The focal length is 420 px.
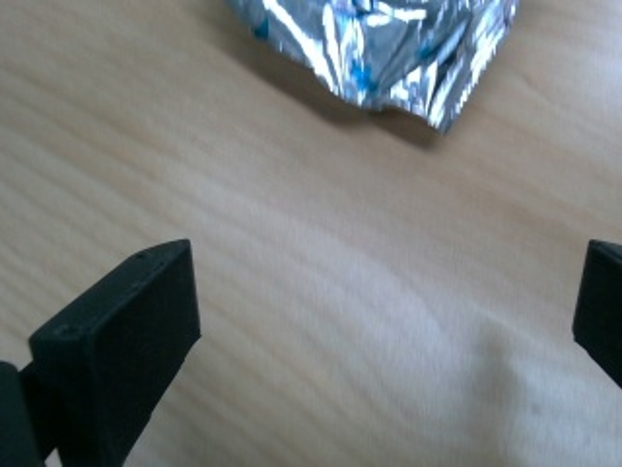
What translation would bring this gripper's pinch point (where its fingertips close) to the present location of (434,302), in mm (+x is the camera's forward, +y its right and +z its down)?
(19, 20, 15)

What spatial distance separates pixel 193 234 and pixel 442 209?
0.086 meters

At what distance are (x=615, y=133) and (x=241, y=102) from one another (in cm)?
14.4

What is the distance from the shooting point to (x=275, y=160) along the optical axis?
6.22 inches

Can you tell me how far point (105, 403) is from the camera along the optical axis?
64mm

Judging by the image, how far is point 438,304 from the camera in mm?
130

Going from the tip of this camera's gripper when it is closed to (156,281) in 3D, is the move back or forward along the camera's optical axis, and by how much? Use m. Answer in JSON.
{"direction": "back", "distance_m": 0.033}

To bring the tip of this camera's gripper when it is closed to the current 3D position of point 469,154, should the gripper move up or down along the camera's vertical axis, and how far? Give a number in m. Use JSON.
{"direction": "up", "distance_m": 0.035}

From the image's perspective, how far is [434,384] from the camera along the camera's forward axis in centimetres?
12.1

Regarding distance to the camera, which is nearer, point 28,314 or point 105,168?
point 28,314

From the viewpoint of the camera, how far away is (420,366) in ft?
0.404

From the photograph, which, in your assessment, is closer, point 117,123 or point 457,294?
point 457,294

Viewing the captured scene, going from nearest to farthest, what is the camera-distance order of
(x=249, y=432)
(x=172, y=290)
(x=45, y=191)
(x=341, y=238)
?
(x=172, y=290)
(x=249, y=432)
(x=341, y=238)
(x=45, y=191)

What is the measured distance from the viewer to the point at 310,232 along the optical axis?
0.475 ft

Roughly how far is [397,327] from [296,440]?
0.043 m

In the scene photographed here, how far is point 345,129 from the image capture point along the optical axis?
16.1cm

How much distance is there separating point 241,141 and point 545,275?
0.117 metres

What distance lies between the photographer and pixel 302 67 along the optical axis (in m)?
0.176

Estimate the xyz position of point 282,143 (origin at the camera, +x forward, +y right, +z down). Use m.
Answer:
(0.161, -0.010, -0.034)

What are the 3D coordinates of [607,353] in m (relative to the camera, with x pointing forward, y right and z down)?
(0.081, 0.061, 0.025)

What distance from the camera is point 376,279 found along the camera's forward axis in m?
0.135

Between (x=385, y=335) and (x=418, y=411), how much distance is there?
0.023m

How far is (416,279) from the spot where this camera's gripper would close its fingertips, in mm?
29

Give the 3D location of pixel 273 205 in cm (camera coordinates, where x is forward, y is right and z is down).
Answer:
(15.1, -1.3, -1.0)

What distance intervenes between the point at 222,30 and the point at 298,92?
0.051m

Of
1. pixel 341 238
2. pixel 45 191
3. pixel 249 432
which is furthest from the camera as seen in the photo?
pixel 45 191

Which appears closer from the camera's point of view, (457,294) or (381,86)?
(457,294)
